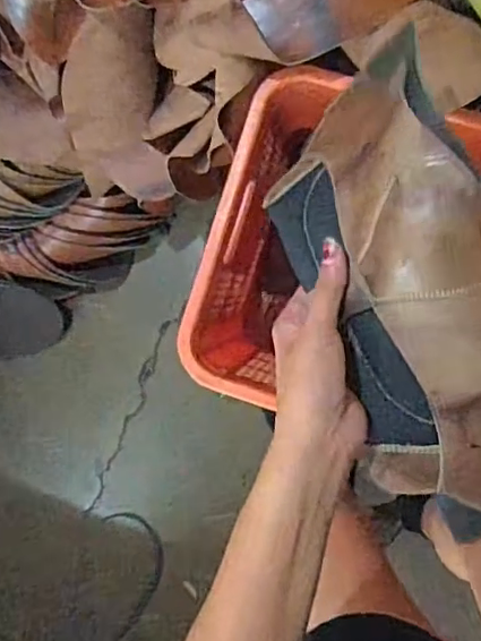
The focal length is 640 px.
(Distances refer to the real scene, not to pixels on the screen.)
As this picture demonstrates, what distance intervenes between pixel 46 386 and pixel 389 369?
1056mm

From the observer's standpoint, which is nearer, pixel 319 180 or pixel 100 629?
pixel 319 180

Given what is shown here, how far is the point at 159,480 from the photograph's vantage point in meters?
1.339

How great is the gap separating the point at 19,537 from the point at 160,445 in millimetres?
340

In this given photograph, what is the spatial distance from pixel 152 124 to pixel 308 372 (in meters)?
0.514

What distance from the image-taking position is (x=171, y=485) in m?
1.344

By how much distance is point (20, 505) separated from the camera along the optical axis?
136.4cm

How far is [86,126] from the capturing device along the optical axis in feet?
2.748

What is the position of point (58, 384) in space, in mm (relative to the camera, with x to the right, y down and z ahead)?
(-372, 129, 1341)

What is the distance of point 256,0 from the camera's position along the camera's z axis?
616 millimetres

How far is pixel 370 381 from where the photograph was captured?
0.422m

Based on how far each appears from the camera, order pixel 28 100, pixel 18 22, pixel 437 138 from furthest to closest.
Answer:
pixel 28 100 → pixel 18 22 → pixel 437 138

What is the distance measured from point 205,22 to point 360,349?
1.295 ft

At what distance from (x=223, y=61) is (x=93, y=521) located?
998 mm

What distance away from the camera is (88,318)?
4.299ft

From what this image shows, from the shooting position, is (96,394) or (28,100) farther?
(96,394)

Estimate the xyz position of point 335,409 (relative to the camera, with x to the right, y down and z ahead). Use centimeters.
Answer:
(5.8, 5.4, 39.5)

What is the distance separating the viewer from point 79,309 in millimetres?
1305

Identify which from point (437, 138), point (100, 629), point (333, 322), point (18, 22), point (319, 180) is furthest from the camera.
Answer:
point (100, 629)

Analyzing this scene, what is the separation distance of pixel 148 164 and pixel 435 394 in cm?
60.2

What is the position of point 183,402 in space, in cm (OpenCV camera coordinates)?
(-11.5, 16.6, 133.4)

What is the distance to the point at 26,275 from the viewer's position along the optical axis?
1.233 meters

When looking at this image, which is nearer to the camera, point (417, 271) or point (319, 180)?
point (417, 271)
